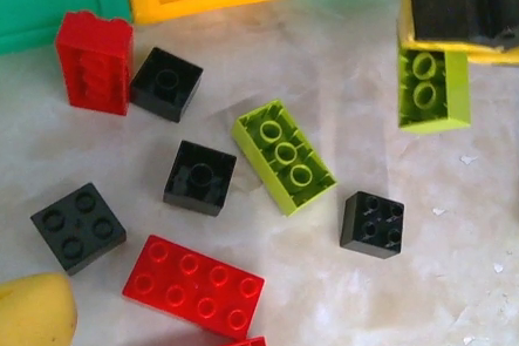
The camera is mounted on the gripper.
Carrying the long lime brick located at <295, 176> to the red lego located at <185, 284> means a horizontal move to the left in the frame.
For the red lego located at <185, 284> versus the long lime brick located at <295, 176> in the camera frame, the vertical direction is down.
